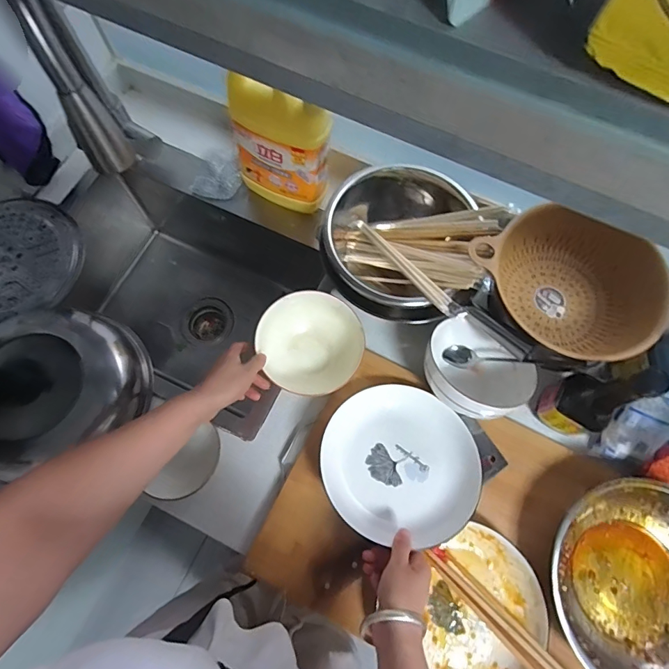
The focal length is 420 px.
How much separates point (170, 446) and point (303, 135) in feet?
1.427

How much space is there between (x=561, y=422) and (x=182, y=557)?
122.7 centimetres

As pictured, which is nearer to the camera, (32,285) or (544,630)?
(544,630)

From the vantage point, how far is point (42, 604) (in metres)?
0.299

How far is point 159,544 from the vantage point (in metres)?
1.292

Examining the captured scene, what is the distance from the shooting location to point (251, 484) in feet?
1.931

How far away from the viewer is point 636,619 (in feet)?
1.694

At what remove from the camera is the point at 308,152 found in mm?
594

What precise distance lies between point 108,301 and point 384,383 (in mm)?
622

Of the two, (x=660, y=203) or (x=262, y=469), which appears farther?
(x=262, y=469)

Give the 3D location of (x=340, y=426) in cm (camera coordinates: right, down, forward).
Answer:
(0.8, 12.2, 55.5)

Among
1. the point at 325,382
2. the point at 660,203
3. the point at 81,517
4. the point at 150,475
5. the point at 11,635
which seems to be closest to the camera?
the point at 660,203

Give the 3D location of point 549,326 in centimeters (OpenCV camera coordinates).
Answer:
(32.0, -1.1, 61.7)

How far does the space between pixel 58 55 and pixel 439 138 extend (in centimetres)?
40.5

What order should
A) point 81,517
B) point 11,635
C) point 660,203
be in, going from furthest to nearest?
point 81,517 → point 11,635 → point 660,203

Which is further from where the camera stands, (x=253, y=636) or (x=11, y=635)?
(x=253, y=636)

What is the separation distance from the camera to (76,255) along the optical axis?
2.254ft

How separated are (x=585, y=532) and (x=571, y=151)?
20.61 inches

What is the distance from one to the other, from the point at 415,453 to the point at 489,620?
21.0 centimetres

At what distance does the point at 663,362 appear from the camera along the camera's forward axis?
20.22 inches

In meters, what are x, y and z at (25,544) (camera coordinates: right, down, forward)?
(-0.215, 0.146, 0.294)

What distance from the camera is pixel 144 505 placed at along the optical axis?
1083 millimetres

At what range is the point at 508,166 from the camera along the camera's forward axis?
230 mm
